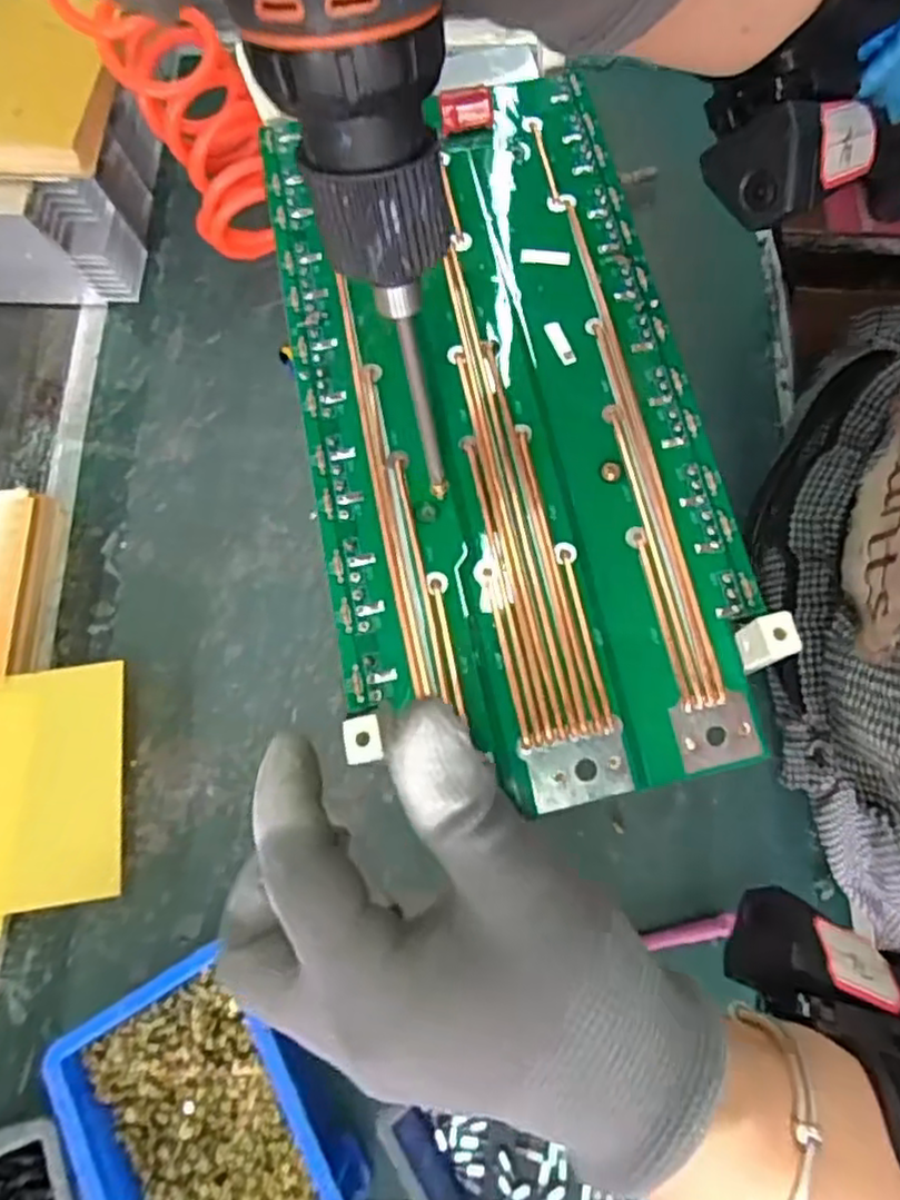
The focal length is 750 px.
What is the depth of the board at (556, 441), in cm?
27.3
